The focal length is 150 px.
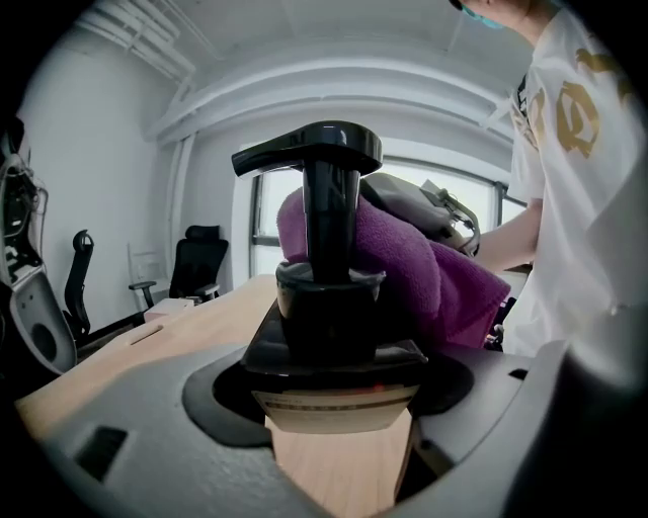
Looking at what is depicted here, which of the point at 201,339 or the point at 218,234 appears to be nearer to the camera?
the point at 201,339

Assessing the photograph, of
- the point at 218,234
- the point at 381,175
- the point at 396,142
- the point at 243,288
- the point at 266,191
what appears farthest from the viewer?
the point at 266,191

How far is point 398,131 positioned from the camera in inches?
35.56

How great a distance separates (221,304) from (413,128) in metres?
1.612

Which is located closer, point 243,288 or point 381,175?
point 381,175

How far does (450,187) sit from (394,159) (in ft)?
2.053

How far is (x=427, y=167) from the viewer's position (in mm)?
1195

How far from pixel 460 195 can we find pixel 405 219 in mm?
1786

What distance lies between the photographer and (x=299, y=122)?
3.301 feet

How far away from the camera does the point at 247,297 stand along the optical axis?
561 mm

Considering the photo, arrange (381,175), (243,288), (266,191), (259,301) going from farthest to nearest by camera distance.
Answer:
1. (266,191)
2. (243,288)
3. (259,301)
4. (381,175)

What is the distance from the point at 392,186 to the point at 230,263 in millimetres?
1523

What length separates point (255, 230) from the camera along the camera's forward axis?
149.3 cm

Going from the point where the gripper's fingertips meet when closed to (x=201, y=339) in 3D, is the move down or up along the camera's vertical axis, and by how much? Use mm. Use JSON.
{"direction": "down", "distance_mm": 147}

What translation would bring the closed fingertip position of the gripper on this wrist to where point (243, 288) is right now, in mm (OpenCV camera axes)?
(-408, 81, 536)

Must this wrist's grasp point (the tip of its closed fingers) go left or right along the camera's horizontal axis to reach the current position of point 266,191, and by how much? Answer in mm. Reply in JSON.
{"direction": "left", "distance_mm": 675}

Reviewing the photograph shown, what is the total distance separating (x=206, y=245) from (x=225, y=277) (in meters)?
0.351

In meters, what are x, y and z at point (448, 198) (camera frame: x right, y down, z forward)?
(0.131, -0.068, 0.140)

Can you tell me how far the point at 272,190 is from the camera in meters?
1.462

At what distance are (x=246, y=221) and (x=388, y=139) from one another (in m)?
1.451

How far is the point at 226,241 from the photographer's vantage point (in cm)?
121.6

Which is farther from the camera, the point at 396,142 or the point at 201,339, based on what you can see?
the point at 396,142

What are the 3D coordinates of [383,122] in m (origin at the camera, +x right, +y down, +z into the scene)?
(0.404, -1.049, 0.906)

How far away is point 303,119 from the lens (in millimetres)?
998

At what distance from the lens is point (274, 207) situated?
4.902 feet

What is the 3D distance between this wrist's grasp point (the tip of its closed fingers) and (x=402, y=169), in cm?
160.3

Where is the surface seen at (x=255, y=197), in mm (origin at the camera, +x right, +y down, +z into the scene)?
(-768, -640, 1427)
